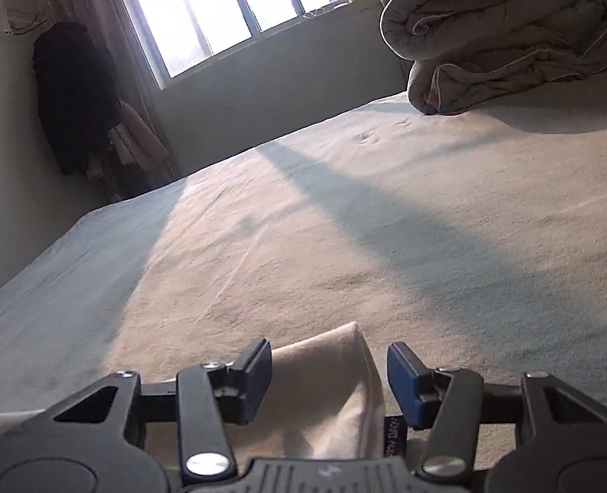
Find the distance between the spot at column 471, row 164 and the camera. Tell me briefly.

Looks like 38.5 centimetres.

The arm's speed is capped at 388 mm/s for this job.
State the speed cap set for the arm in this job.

The arm's speed is capped at 388 mm/s.

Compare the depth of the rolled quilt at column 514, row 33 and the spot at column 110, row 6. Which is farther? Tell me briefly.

The farther one is the spot at column 110, row 6.

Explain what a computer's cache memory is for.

Cache memory keeps frequently used data close to the processor so it can be reached quickly.

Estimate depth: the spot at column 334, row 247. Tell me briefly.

Depth: 35.1 centimetres.

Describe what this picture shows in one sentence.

A gripper with two dark fingers is held over a bed with a pale cover, with a light piece of fabric near its jaws, a folded quilt at the back, and sunlight coming through a window.

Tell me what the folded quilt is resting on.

The folded quilt is resting on the bed.

